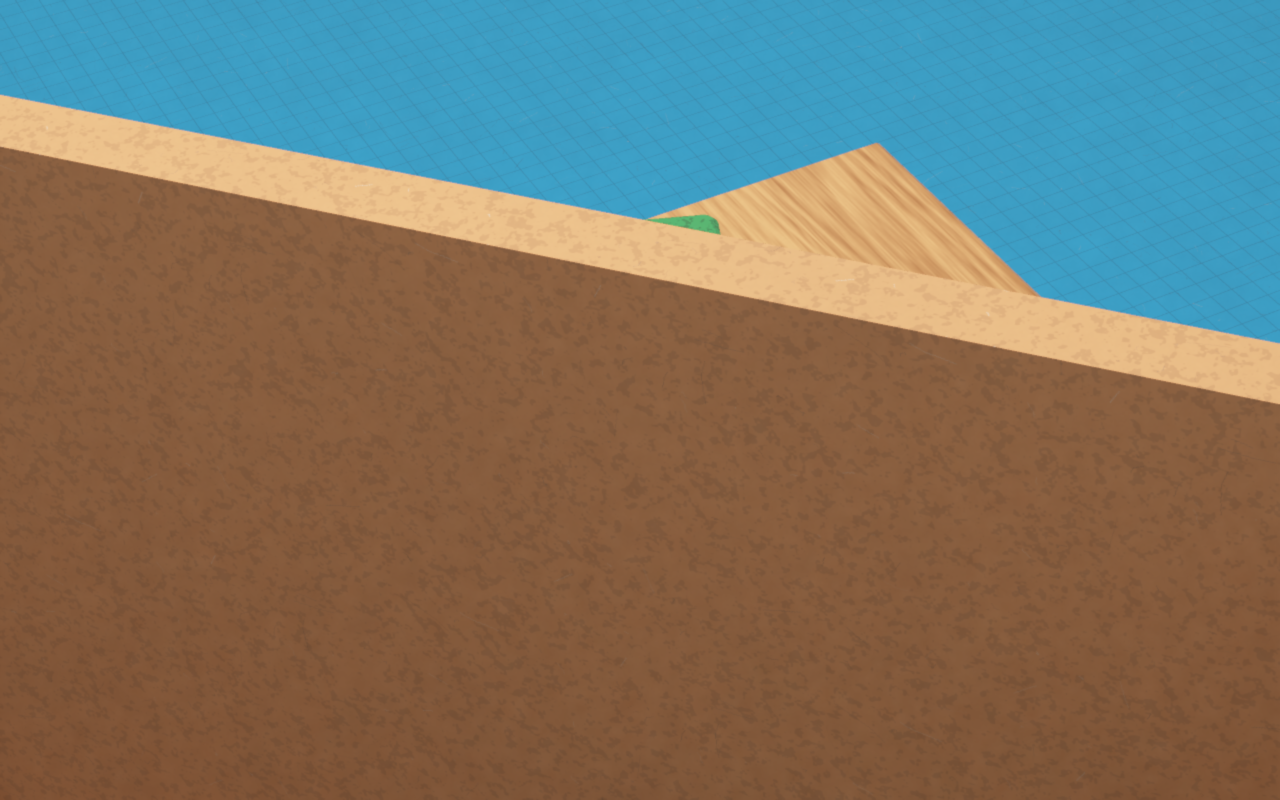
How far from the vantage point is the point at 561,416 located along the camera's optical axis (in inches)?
12.28

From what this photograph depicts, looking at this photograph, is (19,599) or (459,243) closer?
(459,243)

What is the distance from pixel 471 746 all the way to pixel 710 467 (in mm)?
70

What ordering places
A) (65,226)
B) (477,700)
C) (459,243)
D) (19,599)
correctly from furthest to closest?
(19,599)
(477,700)
(65,226)
(459,243)

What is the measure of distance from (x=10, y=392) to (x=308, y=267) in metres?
0.058

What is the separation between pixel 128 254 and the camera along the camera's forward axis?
32.3 centimetres

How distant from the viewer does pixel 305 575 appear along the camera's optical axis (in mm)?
348

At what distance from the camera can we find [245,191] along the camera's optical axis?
31.0cm

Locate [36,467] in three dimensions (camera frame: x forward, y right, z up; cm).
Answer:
(35.5, -8.1, -0.9)

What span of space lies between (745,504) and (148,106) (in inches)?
70.47

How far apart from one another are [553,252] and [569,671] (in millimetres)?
67

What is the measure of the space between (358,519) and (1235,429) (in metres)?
0.116

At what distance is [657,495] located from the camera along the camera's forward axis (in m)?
0.314

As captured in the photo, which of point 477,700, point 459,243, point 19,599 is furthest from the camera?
point 19,599

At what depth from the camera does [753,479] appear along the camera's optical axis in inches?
12.07

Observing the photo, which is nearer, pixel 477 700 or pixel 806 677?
pixel 806 677

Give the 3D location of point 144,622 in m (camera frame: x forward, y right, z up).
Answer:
(0.368, -0.069, -0.031)

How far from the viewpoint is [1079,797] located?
12.56 inches

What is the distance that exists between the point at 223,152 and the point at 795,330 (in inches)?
2.95

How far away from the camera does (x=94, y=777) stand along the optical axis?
0.396 m

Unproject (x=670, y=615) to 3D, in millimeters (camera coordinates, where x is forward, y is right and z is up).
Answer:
(326, 4, -27)

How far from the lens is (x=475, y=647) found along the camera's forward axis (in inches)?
13.55
